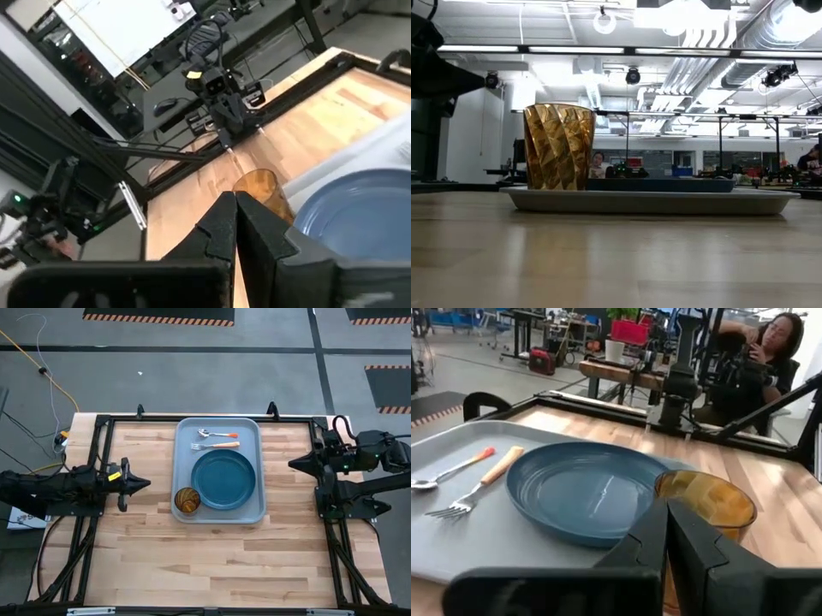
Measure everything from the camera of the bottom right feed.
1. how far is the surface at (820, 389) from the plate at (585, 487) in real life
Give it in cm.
63.8 cm
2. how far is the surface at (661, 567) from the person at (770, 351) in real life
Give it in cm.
206.9 cm
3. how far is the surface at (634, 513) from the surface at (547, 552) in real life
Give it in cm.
13.5 cm
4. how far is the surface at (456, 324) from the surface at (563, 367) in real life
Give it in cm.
225.2 cm
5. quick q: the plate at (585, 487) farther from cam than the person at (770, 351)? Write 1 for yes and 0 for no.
0
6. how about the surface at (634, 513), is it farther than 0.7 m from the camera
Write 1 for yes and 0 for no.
0
